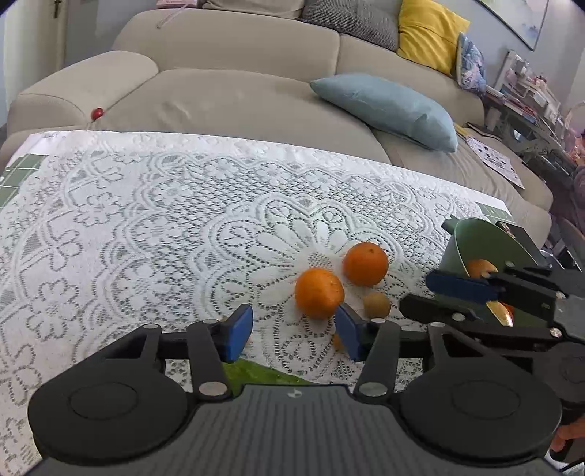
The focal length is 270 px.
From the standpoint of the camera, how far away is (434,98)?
3.697 feet

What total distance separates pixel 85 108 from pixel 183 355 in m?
0.696

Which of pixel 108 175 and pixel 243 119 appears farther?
pixel 243 119

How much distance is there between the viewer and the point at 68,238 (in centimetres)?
22.4

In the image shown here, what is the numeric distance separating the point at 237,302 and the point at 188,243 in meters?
0.084

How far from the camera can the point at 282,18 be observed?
884mm

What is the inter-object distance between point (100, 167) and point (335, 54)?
1076 millimetres

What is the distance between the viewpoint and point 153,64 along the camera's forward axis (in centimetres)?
80.8

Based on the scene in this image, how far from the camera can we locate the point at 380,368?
69 mm

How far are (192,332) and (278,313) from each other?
5.88 inches

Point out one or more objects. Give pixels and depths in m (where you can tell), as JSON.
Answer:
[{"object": "round orange tangerine", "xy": [319, 292], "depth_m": 0.216}, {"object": "white lace tablecloth", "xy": [146, 227]}, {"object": "bowl", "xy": [479, 242], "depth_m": 0.303}, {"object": "small tan-brown round fruit", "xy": [377, 304], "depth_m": 0.246}]

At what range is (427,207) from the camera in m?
0.450

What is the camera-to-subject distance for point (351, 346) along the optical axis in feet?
0.366

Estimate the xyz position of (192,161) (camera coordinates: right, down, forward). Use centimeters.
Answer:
(-15.0, -12.3, 37.4)

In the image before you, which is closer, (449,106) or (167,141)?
(167,141)

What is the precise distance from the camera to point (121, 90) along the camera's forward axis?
0.579 metres

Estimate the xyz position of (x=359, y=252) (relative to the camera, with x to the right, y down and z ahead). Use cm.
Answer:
(6.6, 0.8, 26.7)

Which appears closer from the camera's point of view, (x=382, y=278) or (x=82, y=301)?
(x=82, y=301)
